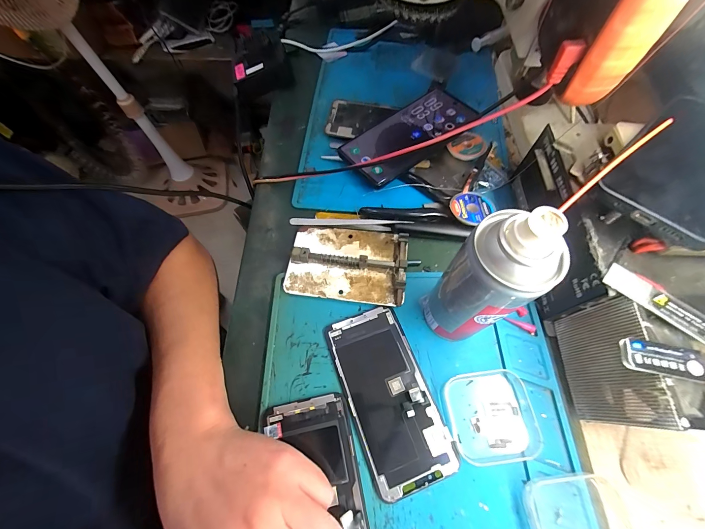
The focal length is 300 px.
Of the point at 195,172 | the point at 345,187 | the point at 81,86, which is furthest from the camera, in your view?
the point at 195,172

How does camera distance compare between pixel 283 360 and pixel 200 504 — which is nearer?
pixel 200 504

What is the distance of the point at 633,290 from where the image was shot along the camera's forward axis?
19.5cm

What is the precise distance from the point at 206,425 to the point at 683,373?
0.989 ft

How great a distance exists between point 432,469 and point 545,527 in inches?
3.28

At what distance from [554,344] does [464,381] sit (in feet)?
0.296

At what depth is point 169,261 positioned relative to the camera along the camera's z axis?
28.7 centimetres

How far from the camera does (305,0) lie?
49.4 cm

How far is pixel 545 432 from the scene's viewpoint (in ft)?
0.783

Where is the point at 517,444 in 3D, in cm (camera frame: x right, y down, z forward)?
(12.7, 13.8, 22.9)

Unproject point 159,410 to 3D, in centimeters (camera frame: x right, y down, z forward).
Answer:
(-13.7, 10.4, 21.2)

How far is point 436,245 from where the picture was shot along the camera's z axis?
0.313 meters

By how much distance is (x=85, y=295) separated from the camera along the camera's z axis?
19.6 centimetres

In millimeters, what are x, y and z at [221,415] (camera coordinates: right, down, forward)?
(-98, 113, 222)

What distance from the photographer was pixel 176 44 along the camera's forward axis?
2.853 ft

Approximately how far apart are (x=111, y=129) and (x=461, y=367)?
1333mm

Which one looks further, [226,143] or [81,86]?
[226,143]

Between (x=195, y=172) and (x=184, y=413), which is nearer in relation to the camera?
(x=184, y=413)

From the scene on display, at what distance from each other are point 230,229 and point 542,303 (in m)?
1.236

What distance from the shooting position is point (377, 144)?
1.169 feet

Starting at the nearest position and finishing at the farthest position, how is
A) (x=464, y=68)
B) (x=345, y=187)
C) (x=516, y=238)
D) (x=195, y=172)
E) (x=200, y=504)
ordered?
(x=516, y=238) < (x=200, y=504) < (x=345, y=187) < (x=464, y=68) < (x=195, y=172)

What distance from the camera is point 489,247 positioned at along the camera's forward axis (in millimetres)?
167

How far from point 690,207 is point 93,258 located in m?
0.389
